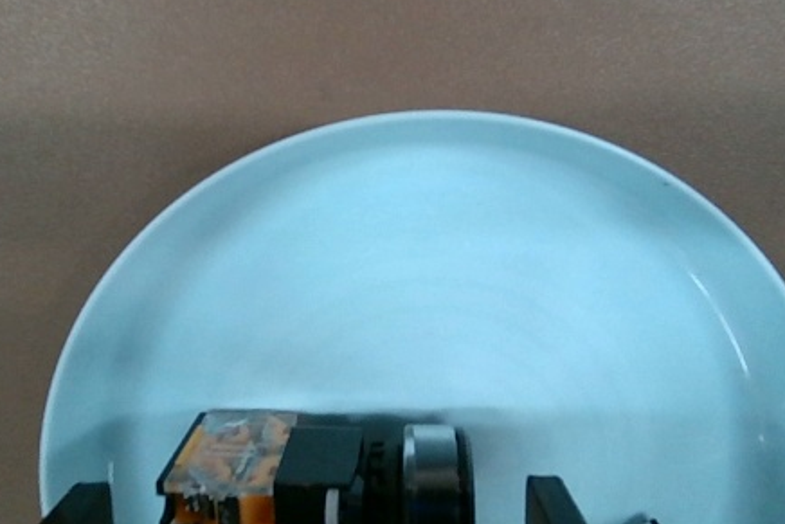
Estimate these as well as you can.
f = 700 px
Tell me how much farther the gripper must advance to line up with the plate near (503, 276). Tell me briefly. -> About 0.008m along the axis.
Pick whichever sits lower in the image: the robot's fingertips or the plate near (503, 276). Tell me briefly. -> The robot's fingertips are lower in the image.
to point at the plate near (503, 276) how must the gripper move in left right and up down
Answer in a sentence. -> Go 0.043m to the right and 0.050m up.
